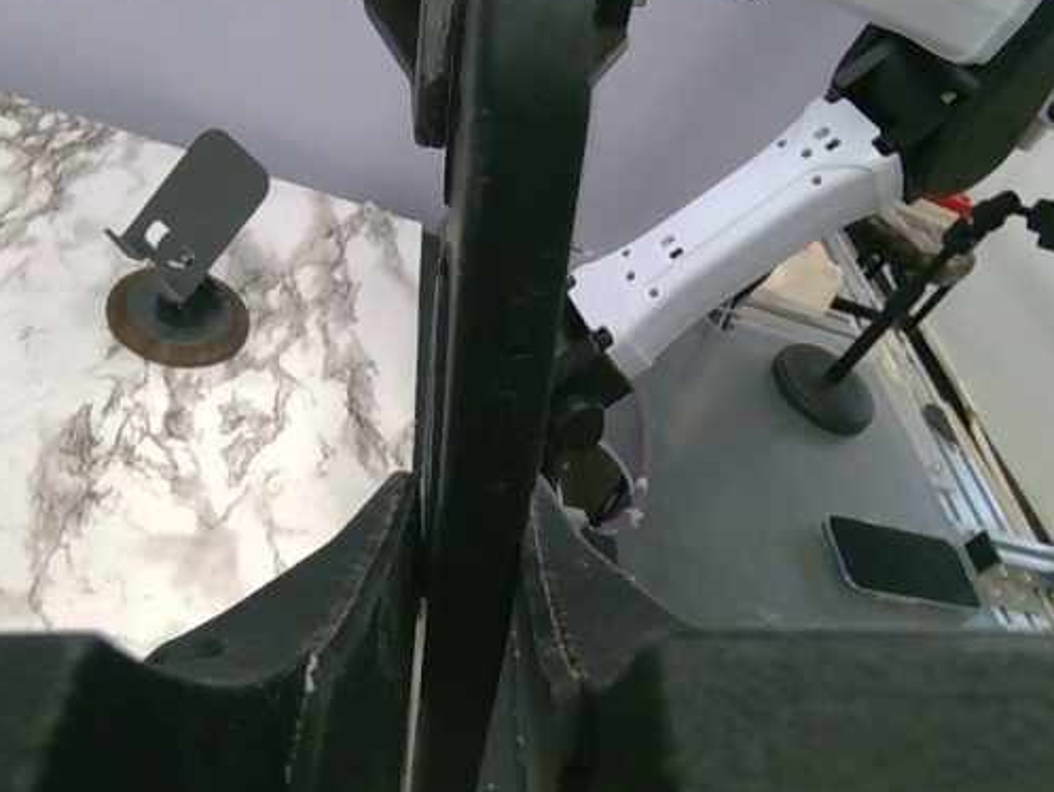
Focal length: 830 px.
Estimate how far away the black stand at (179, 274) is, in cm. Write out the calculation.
Real size ≈ 14.7 cm
Edge pixels: (167, 365), (198, 138)
Apparent size = sqrt((198 - 167)^2 + (365 - 138)^2) = 229 px
Distance = focal length * real size / apparent size = 830 * 14.7 / 229 = 53.3 cm
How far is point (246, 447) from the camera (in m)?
0.528
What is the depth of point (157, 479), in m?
0.488
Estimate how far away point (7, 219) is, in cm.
57.4
